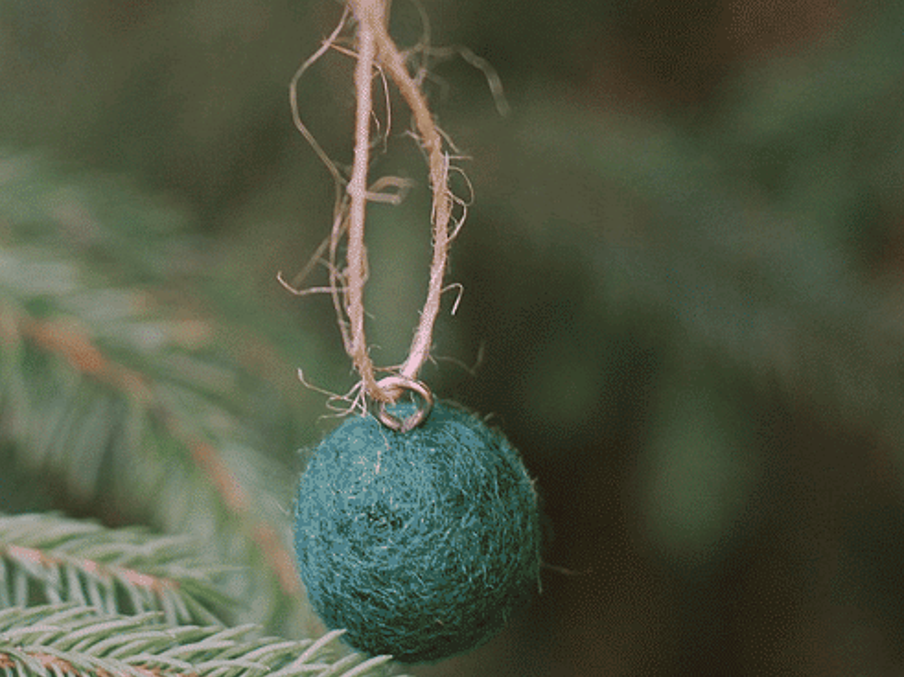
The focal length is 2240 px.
The felt ball ornament located at (417,532) — how wide is it in reality? Answer: 24 millimetres
Tell me the distance from the viewpoint to the felt ball ornament located at (417,532). Answer: 216 millimetres
How much distance separates the camera from the hanging ornament located at (402,455)? Answer: 220 millimetres
